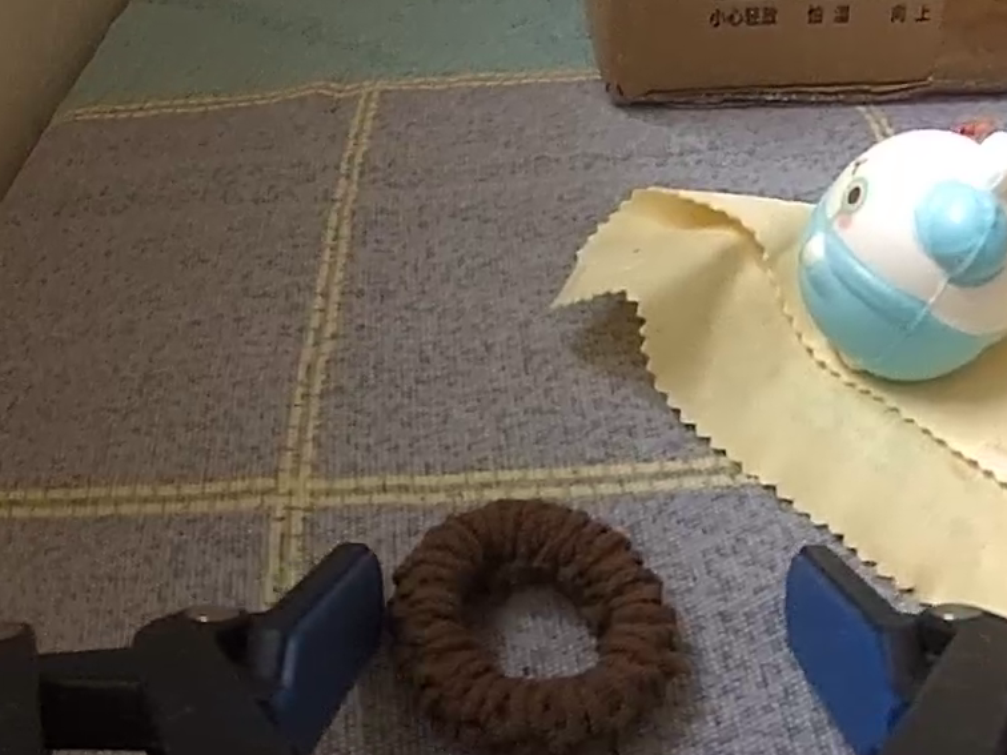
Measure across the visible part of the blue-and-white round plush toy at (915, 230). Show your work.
Real size: about 4.7 cm
Edges: (915, 132), (915, 381)
Size in pixels = 381 - 132 = 249 px
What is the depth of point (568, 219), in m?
0.239
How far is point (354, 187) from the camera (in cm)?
25.2
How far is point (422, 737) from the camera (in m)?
0.144
